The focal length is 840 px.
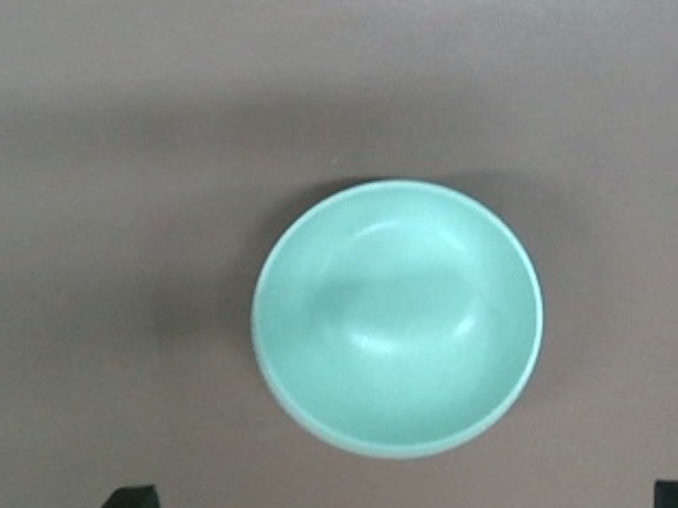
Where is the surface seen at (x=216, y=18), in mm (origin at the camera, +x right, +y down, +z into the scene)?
(-59, -115, 409)

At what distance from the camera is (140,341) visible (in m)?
0.46

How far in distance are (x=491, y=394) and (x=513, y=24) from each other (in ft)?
0.60

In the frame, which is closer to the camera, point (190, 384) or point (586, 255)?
point (586, 255)

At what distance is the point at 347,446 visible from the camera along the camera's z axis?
1.351 feet

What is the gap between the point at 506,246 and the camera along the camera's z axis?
1.309ft

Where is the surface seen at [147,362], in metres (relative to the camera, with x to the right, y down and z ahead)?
(-0.098, 0.056, 0.460)

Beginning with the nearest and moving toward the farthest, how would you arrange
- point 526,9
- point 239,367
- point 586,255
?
point 526,9, point 586,255, point 239,367

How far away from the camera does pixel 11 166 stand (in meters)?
0.44

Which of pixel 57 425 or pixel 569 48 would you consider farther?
pixel 57 425

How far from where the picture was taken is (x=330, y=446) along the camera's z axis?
464mm

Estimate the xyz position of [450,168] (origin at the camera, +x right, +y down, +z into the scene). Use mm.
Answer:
(57, -43, 420)

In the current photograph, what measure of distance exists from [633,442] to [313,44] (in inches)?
10.76

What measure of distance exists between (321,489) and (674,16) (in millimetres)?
312

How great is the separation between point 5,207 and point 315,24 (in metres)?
0.18

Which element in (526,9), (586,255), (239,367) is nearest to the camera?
(526,9)

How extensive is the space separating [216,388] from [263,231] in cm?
9.0

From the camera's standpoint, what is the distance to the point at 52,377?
466 millimetres

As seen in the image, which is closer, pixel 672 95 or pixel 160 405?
pixel 672 95

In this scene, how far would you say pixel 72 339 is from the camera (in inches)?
18.08

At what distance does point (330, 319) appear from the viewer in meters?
0.43

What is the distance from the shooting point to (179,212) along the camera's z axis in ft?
1.43

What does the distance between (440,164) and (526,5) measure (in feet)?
0.30
